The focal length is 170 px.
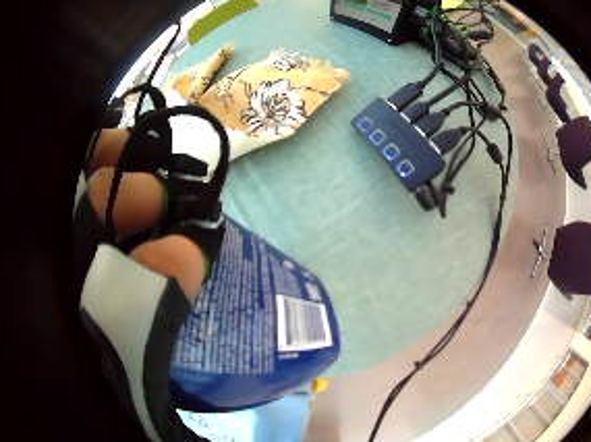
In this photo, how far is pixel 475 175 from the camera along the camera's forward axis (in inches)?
4.55

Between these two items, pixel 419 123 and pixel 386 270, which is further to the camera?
pixel 386 270

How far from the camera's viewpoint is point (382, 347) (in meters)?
0.166

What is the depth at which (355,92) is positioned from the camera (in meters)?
0.146

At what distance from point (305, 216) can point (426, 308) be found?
0.182 meters

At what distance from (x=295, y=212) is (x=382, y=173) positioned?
9.6 cm

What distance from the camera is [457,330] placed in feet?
0.422

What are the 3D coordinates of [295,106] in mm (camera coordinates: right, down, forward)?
(-7, -110, 143)

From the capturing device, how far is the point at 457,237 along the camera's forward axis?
128 mm

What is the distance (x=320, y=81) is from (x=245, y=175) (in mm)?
128

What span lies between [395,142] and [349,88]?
0.095 m

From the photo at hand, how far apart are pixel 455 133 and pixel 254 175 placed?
0.654 ft

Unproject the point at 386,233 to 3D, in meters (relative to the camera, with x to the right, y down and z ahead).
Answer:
(0.090, 0.012, 0.151)

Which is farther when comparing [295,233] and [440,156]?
[295,233]

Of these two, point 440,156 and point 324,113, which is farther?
point 324,113

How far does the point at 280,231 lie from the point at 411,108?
175 millimetres

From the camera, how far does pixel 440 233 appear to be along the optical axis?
13.4cm

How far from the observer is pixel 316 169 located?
0.164 m

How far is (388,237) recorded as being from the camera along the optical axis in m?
0.151

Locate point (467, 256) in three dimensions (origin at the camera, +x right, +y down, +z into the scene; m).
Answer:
(0.200, 0.041, 0.125)

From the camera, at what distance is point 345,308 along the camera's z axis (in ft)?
0.564
